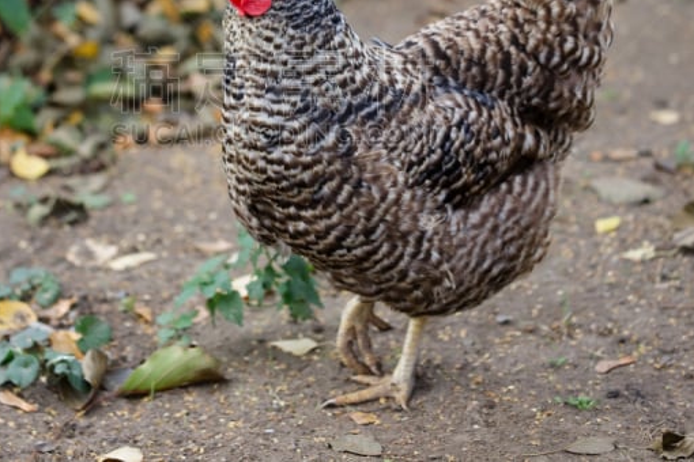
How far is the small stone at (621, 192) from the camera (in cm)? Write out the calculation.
Endpoints: (593, 190), (661, 191)
True size ≈ 25.9 cm
Size in the image = sqrt((661 - 593)^2 + (191 - 190)^2) = 68 px
Focal length ≈ 1170 px
Distance from the camera = focal length * true size / size in the image = 1170 * 25.9 / 68 = 445.6 cm
